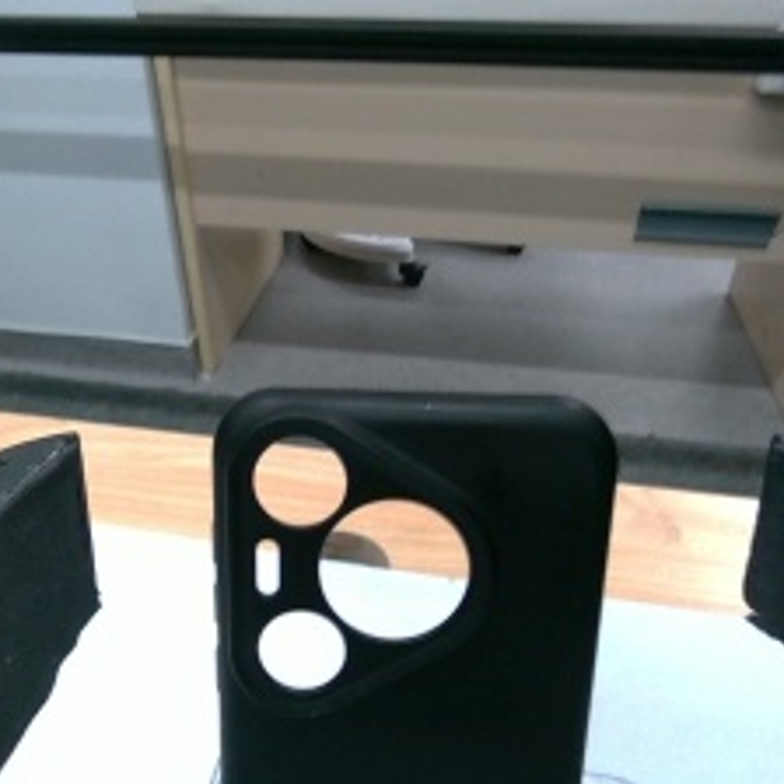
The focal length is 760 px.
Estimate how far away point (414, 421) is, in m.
0.14
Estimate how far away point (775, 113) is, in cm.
111.4
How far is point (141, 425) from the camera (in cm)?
146.9
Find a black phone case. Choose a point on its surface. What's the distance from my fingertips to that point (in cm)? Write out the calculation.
Where the fingertips would meet: pixel (411, 464), depth ~ 11.2 cm
Black phone case: pixel (428, 747), depth ~ 15.7 cm
Ahead = object depth - fingertip depth = 15.7 - 11.2 = 4.5 cm
Right of the fingertips ~ 0.7 cm
Down from the fingertips ~ 6.1 cm
Total distance = sqrt(ahead**2 + right**2 + down**2) = sqrt(4.5**2 + 0.7**2 + 6.1**2) = 7.6 cm
